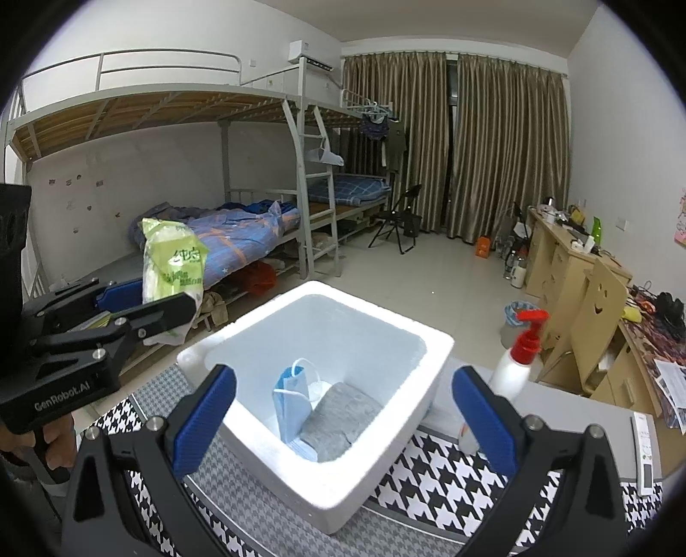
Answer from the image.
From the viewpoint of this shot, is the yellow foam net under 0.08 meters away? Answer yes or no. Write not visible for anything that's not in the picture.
not visible
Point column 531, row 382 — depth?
0.35 meters
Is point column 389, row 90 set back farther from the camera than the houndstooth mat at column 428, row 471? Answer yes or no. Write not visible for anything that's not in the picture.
Yes
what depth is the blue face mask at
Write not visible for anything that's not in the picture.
0.24 meters
